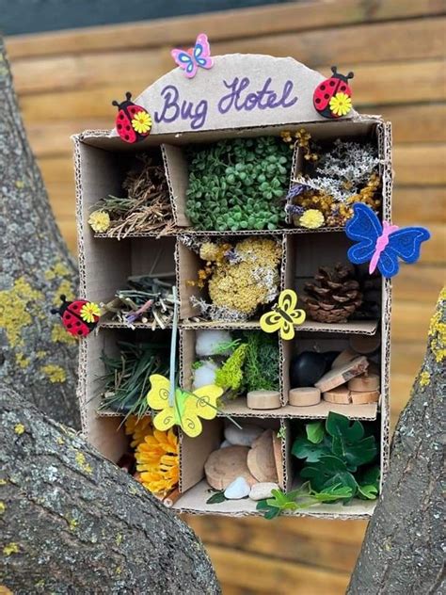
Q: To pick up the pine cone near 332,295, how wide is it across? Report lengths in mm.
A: roughly 49mm
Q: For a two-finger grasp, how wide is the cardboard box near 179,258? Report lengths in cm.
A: I'd put it at 24.8cm.
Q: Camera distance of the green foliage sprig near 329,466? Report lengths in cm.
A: Roughly 80.3cm.
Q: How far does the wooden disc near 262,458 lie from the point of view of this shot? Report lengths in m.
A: It's roughly 0.848m from the lens.
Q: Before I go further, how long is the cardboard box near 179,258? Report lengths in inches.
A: Approximately 14.3in.
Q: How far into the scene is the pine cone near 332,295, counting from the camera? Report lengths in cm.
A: About 82.1cm.
